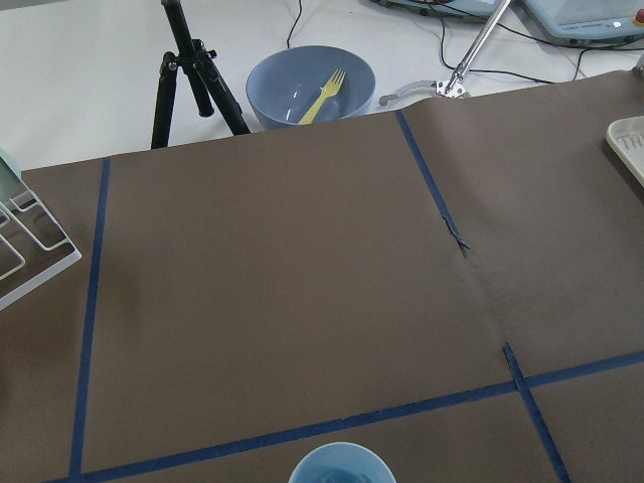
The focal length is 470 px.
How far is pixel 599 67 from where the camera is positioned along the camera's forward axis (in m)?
0.85

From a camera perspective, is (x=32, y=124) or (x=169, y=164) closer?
(x=169, y=164)

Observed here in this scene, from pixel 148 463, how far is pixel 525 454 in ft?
1.04

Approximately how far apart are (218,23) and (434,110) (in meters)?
0.58

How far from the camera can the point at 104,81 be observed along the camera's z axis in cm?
87.9

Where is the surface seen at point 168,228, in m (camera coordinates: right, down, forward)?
(-0.178, -0.018, 0.542)

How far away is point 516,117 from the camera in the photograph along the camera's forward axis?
63.0 centimetres

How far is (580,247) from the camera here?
1.667 ft

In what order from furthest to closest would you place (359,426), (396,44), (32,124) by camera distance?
1. (396,44)
2. (32,124)
3. (359,426)

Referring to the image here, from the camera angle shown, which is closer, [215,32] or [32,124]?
[32,124]

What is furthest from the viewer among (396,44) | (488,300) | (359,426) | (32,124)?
(396,44)

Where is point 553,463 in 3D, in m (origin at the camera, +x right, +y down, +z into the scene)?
(0.192, 0.182, 0.386)

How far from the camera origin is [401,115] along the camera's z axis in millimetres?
636

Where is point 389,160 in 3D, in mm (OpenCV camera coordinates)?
(85, -106, 591)

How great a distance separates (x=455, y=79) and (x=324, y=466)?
0.70m

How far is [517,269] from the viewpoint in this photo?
495mm

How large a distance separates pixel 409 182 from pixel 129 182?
0.35 meters

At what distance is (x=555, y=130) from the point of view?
612mm

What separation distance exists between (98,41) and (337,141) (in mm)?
654

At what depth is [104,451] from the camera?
1.325ft

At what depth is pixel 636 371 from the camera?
42.8cm

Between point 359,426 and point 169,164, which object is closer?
point 359,426

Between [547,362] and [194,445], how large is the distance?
1.078 feet
